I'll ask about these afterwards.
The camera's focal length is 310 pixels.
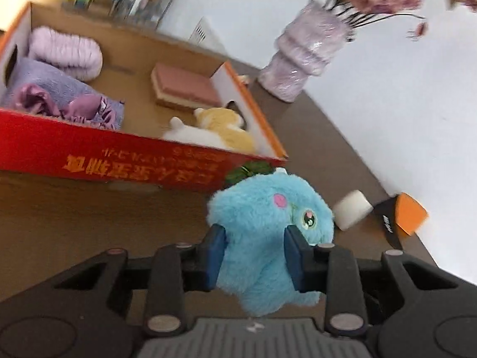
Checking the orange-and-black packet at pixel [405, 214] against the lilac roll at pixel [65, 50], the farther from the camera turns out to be the orange-and-black packet.
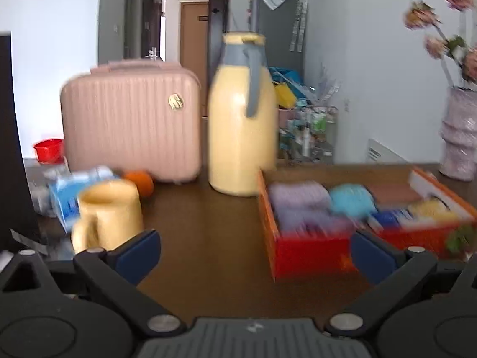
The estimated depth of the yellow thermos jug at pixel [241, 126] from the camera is 58 centimeters.
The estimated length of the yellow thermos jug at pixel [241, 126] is 32 centimeters.
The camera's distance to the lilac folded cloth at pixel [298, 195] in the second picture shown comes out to 53 centimeters.
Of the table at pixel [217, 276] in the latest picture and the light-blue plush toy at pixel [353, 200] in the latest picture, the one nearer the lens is the table.
